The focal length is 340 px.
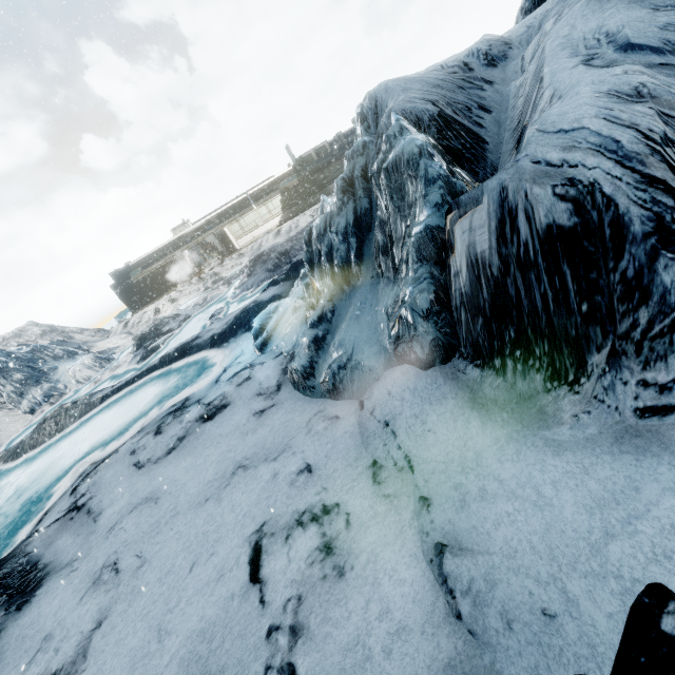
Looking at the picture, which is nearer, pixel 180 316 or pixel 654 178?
pixel 654 178

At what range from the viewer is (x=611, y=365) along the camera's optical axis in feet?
11.4

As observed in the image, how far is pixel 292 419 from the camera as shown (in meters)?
7.94

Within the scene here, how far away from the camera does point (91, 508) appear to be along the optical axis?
9.16m

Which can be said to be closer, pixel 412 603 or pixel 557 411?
pixel 412 603

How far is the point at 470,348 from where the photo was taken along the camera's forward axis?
520cm

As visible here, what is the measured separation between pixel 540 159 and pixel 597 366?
2.24 metres

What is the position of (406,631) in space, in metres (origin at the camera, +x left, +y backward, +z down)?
(-0.72, -3.52, 3.06)

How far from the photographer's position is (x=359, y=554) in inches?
174

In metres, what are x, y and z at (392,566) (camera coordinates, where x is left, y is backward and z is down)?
(-0.68, -4.12, 2.80)

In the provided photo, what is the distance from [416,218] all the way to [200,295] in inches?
1195

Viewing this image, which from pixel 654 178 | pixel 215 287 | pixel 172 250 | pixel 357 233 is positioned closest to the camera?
pixel 654 178

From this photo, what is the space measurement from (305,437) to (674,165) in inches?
260

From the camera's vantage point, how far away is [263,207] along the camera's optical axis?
37.1 meters

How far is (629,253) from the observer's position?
3.05 metres

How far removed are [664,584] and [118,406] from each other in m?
19.6

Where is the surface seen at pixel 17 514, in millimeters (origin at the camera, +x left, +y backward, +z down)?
(11678, -12312, 6445)

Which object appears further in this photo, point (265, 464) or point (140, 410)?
point (140, 410)

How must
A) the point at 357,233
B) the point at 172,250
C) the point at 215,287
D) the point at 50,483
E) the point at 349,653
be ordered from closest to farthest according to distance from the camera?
1. the point at 349,653
2. the point at 357,233
3. the point at 50,483
4. the point at 215,287
5. the point at 172,250

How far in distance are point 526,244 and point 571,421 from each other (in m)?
2.03

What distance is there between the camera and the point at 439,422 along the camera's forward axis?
5199 mm

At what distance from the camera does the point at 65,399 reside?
2366 centimetres

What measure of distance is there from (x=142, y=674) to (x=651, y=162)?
8450 mm
